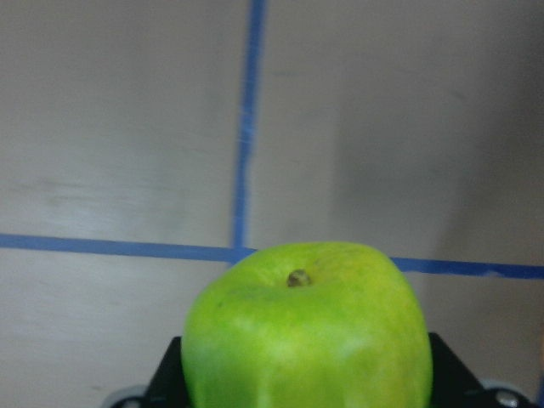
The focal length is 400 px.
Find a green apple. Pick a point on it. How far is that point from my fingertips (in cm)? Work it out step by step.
Where the fingertips would meet: at (302, 346), depth ~ 16.0 cm
Green apple: at (310, 325), depth ~ 13.3 cm
Forward = object depth - fingertip depth = 13.3 - 16.0 = -2.7 cm
Right of the fingertips ~ 0.1 cm
Down from the fingertips ~ -1.7 cm
Total distance = sqrt(forward**2 + right**2 + down**2) = sqrt((-2.7)**2 + 0.1**2 + (-1.7)**2) = 3.2 cm
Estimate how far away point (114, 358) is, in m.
0.282
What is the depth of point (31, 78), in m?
0.242
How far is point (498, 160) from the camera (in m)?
0.255
